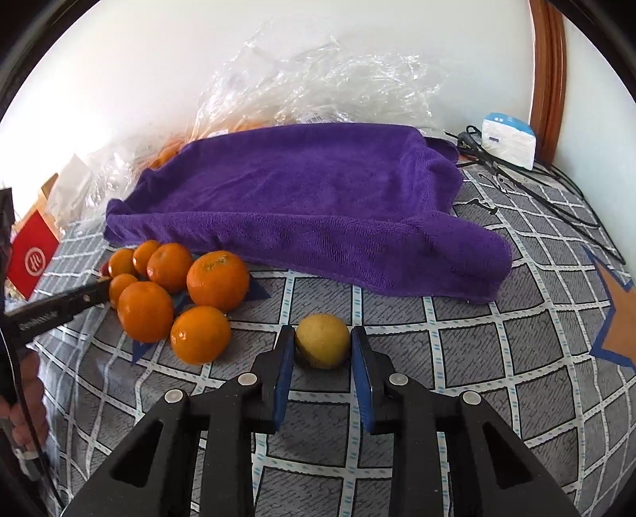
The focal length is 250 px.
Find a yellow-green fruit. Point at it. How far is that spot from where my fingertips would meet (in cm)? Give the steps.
Where the fingertips would meet: pixel (324, 338), depth ≈ 12.9 cm
Yellow-green fruit: pixel (323, 341), depth ≈ 10.5 cm
Forward = object depth - fingertip depth = 10.5 - 12.9 = -2.4 cm
Right of the fingertips ≈ -0.1 cm
Down from the fingertips ≈ -0.5 cm
Straight-line distance = √(forward² + right² + down²) = √((-2.4)² + (-0.1)² + (-0.5)²) = 2.5 cm
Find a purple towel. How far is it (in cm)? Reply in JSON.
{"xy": [352, 203], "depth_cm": 19.7}
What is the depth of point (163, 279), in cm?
14.6
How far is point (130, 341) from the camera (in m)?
0.134
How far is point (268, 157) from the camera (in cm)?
29.0
